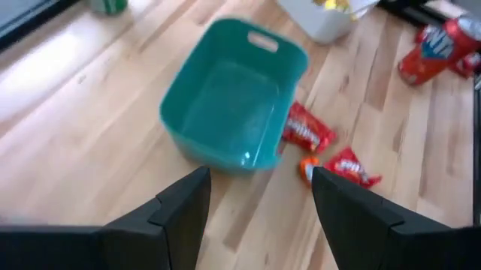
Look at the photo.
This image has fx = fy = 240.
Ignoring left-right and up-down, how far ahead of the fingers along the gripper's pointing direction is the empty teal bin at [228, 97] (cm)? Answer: Approximately 27.5 centimetres.
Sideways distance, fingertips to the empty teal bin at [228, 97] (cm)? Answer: Close to 3.1 centimetres left.
